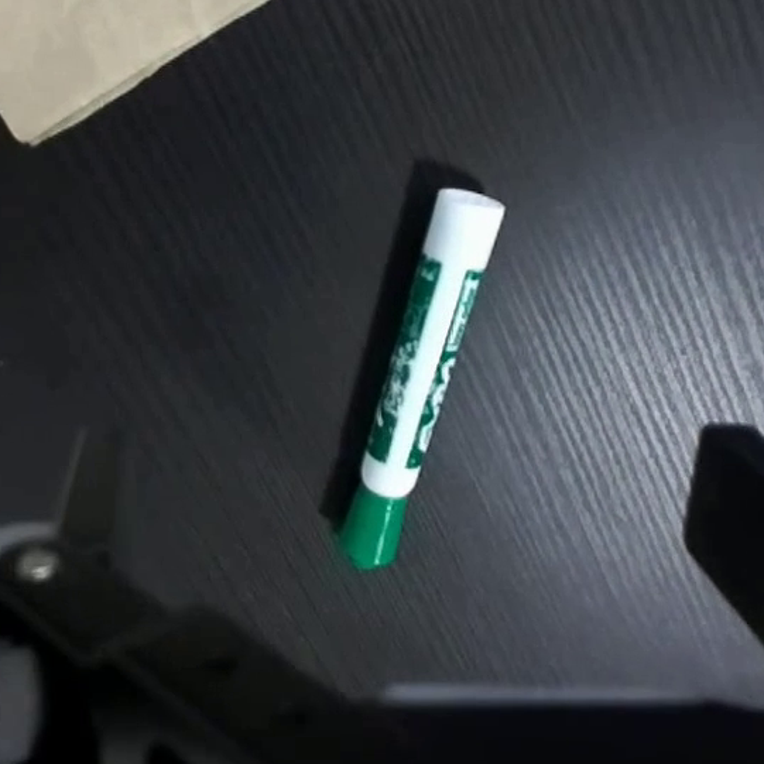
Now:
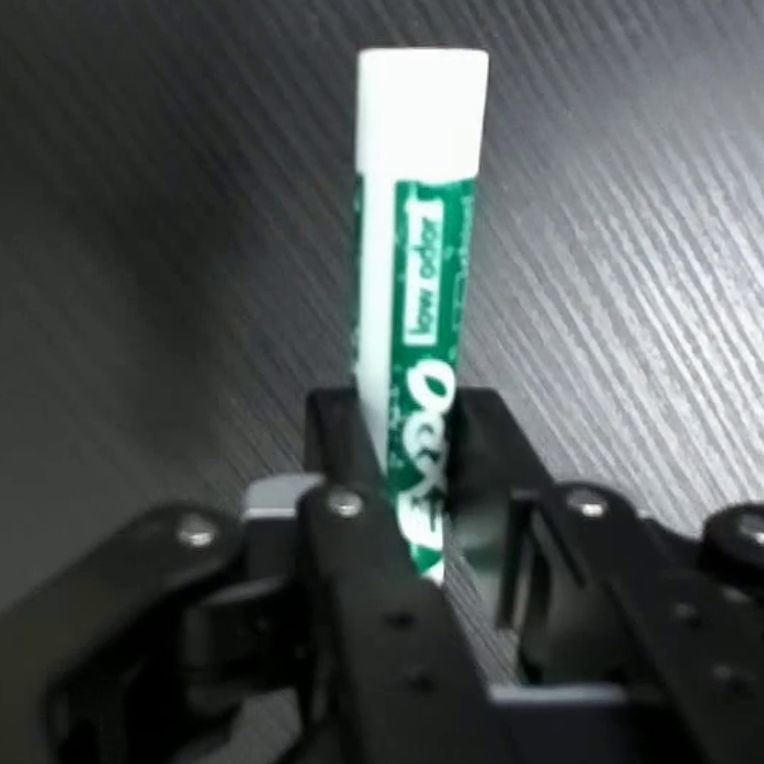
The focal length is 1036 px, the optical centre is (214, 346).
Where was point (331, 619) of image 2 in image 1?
on the gripper
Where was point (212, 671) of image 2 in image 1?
on the gripper
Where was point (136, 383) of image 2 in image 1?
[178, 405]
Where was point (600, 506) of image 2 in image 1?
on the gripper
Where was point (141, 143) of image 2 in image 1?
[211, 240]
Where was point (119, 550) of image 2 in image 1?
on the gripper
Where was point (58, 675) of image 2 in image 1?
on the gripper
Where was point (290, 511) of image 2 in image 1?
on the gripper
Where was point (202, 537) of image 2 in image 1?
on the gripper
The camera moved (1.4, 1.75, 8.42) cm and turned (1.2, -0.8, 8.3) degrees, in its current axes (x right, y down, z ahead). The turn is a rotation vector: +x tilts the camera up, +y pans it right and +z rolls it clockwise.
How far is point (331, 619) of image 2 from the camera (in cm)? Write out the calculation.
Match in image 1: it moves with the camera, so can't triangulate
Estimated depth ≈ 10.0 cm
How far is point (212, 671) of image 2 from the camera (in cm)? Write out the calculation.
Match in image 1: it moves with the camera, so can't triangulate
Estimated depth ≈ 12.1 cm
